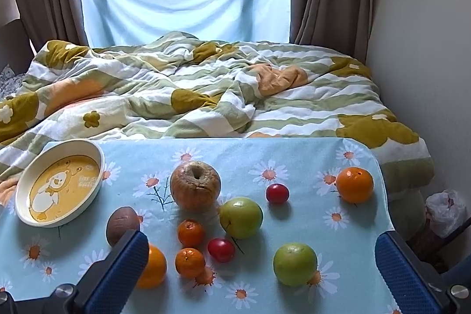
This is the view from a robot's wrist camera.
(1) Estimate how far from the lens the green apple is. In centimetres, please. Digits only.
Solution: 27.7
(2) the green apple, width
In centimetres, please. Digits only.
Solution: 5.1
